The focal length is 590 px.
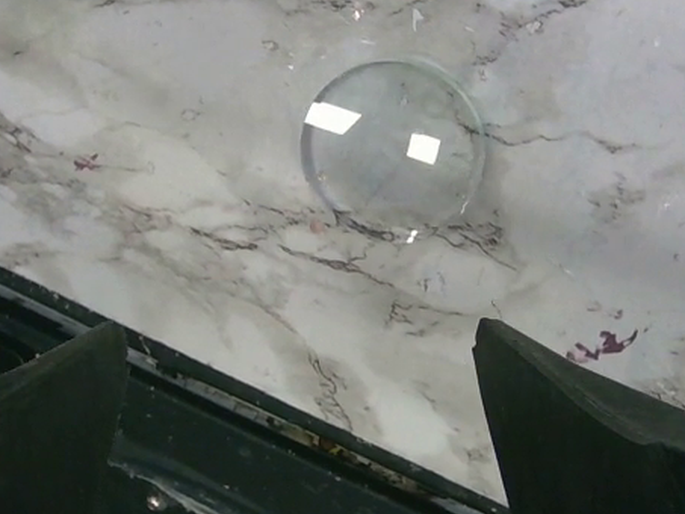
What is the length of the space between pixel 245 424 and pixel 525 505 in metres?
0.199

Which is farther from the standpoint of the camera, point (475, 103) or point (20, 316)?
point (20, 316)

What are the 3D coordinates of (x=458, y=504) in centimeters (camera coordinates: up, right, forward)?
(-11.4, 5.3, 27.2)

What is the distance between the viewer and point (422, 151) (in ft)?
0.652

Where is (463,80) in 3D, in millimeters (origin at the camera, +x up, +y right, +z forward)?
(57, 39, 193)

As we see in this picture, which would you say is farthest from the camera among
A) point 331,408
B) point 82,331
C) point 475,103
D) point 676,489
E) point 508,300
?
point 82,331

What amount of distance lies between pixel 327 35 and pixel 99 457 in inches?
5.79

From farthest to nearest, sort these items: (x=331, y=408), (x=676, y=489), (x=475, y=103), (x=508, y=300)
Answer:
(x=331, y=408) → (x=508, y=300) → (x=475, y=103) → (x=676, y=489)

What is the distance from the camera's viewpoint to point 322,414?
0.269 meters

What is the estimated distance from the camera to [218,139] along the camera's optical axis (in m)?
0.228

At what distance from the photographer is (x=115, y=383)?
0.138 meters

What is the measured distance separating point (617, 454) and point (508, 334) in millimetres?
52

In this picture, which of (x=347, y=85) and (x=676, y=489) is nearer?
(x=676, y=489)

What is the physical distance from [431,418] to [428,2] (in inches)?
6.39

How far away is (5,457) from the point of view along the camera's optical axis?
90 mm

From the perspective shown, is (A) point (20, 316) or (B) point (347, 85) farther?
(A) point (20, 316)

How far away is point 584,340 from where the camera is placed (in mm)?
217

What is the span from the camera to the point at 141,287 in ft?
0.891

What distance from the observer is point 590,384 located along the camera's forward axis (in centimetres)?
9.9

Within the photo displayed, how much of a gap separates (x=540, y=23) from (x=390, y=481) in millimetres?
205

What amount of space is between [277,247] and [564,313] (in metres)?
0.112

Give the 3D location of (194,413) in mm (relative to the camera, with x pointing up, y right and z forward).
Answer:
(-79, -75, 298)

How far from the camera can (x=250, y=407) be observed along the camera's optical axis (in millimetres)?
285
